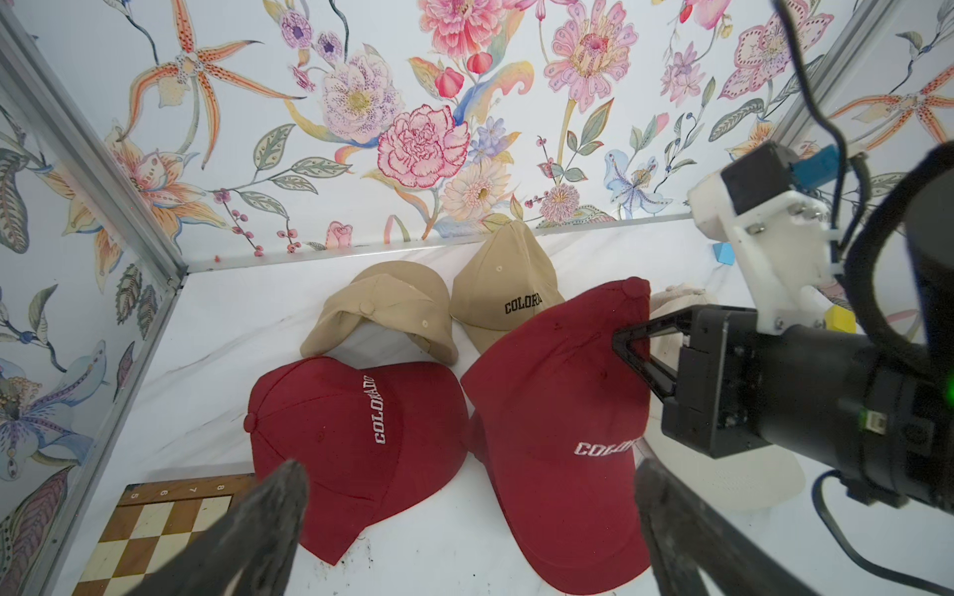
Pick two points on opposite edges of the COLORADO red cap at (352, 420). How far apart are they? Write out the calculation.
Actual span ≈ 17.9 cm
Endpoints: (313, 358), (408, 507)
Apparent span = √((408 - 313)² + (507 - 358)²) = 177 px
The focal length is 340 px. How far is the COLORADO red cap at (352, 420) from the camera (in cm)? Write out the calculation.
Depth = focal length · actual span / apparent span = 340 · 17.9 / 177 = 34.4 cm
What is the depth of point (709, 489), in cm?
35.1
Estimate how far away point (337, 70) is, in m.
0.456
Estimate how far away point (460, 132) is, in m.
0.558
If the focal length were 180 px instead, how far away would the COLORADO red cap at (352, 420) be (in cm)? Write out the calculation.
Depth = focal length · actual span / apparent span = 180 · 17.9 / 177 = 18.2 cm
